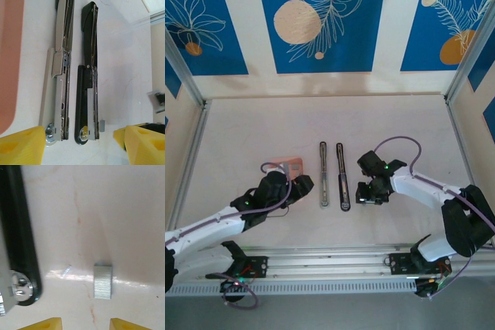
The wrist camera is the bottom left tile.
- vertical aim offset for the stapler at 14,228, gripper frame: Up by 46mm.
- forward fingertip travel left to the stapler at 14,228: 40mm.
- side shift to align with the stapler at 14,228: Left by 48mm.
